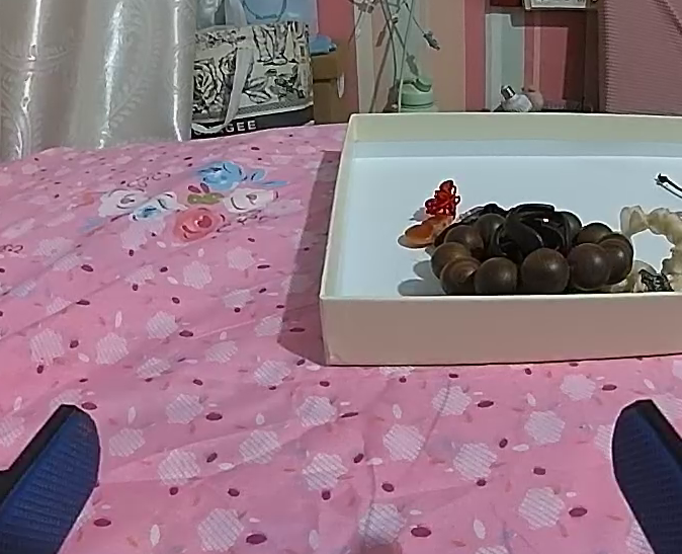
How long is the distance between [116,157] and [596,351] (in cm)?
41.1

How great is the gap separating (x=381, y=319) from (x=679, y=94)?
1.236m

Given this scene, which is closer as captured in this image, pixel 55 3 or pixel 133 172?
pixel 133 172

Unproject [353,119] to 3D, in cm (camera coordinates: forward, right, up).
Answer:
(44.0, 0.9, 11.3)

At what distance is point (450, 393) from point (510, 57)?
48.36 inches

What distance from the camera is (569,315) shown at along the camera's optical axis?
0.777 feet

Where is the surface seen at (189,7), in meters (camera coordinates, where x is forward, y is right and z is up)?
(0.747, -0.199, 0.348)

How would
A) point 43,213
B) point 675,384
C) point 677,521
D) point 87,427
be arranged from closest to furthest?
point 677,521, point 87,427, point 675,384, point 43,213

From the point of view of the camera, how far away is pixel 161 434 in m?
0.227

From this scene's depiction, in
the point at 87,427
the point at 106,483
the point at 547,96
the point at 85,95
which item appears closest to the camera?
the point at 87,427

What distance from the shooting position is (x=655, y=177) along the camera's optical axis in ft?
1.325

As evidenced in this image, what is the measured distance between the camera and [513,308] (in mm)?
237

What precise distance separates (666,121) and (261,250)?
31.9cm

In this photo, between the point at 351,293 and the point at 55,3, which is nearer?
the point at 351,293

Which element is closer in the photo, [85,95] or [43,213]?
[43,213]

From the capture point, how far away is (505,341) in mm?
246

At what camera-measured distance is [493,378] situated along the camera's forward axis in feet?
0.809

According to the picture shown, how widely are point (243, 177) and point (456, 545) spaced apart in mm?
310

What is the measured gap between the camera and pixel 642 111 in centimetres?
119.2

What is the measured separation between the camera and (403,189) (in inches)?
15.91

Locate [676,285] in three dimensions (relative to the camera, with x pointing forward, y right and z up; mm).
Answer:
(263, 157, -6)

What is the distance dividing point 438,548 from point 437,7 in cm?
127.3

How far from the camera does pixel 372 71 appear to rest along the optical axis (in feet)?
4.354
